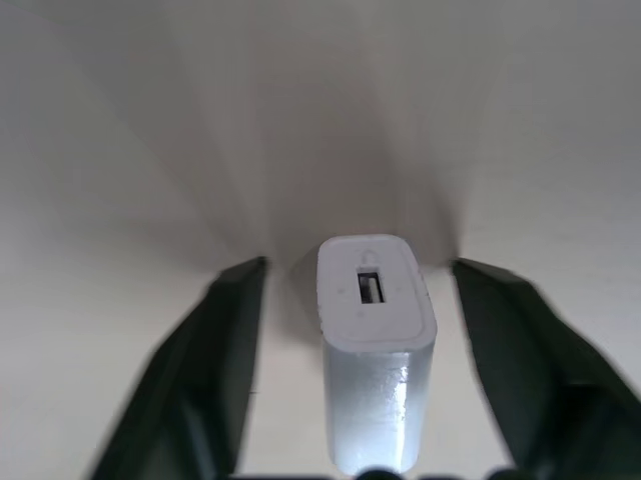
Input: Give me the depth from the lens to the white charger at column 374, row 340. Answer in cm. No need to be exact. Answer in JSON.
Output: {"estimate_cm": 8}
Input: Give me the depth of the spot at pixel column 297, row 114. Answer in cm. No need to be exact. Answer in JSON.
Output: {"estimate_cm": 8}
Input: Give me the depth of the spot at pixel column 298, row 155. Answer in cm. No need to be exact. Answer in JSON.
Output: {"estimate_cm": 9}
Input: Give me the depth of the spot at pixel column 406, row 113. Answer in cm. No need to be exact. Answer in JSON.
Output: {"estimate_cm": 8}
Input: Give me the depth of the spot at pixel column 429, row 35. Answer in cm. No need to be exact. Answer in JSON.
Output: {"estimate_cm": 7}
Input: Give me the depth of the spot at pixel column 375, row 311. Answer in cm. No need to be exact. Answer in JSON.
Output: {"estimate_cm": 9}
